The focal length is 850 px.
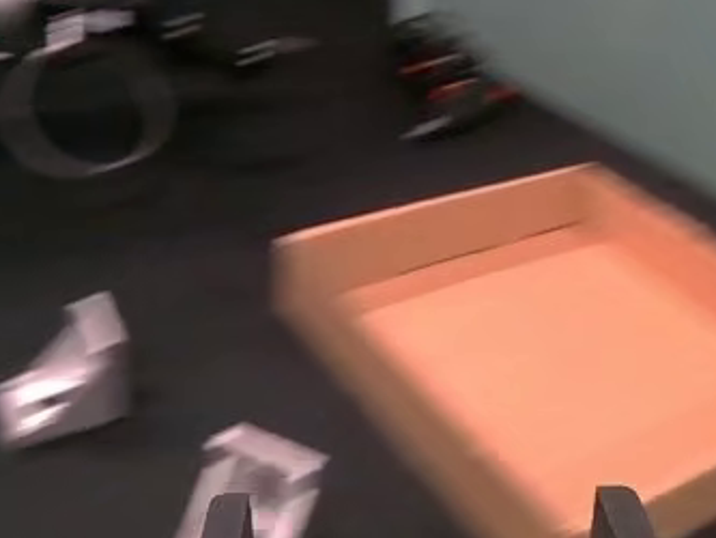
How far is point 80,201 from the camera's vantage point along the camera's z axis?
0.490 m

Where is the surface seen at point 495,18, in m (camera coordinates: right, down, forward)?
(0.183, -0.333, 1.106)

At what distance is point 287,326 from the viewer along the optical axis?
412mm

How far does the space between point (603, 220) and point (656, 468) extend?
0.584ft

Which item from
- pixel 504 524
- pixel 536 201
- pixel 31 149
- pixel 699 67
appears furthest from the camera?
pixel 699 67

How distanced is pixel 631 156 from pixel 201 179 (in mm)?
306

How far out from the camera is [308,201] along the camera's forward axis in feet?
1.685

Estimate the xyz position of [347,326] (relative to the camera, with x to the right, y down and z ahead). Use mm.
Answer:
(-5, 24, 370)

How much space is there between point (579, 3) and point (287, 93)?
1.611ft

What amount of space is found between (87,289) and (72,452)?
10.9 centimetres

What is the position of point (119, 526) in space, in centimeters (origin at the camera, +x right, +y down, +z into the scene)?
(-8.6, 9.3, 31.1)

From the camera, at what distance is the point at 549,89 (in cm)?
105.8

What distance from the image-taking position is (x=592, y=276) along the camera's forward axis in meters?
0.472

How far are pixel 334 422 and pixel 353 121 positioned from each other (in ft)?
1.000

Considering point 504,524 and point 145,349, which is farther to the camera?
point 145,349

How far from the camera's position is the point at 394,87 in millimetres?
674

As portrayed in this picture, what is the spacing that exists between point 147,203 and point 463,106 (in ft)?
0.800

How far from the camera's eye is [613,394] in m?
0.393

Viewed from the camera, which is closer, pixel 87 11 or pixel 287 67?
pixel 87 11

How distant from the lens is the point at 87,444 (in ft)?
1.119

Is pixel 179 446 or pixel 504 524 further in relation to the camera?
pixel 179 446

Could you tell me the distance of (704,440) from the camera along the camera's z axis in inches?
14.65

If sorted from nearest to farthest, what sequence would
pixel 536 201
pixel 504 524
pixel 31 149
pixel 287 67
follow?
1. pixel 504 524
2. pixel 536 201
3. pixel 31 149
4. pixel 287 67
